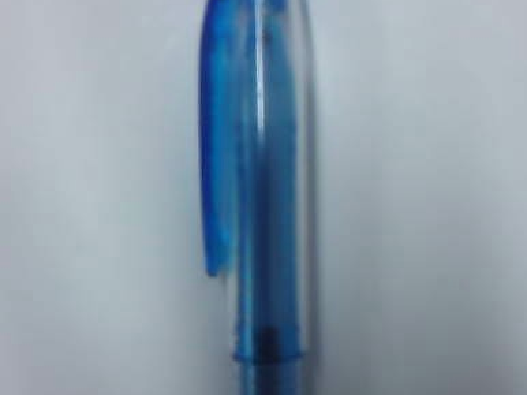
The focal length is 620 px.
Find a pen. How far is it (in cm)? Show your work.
Position in the image: (254, 77)
Endpoints: (204, 235), (309, 235)
Apparent span = 309 - 204 = 105 px
True span ~ 1.6 cm
Distance = focal length * true span / apparent span = 620 * 1.6 / 105 = 9.4 cm
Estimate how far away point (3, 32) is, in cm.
9.5
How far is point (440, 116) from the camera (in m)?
0.095
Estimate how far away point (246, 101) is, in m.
0.087
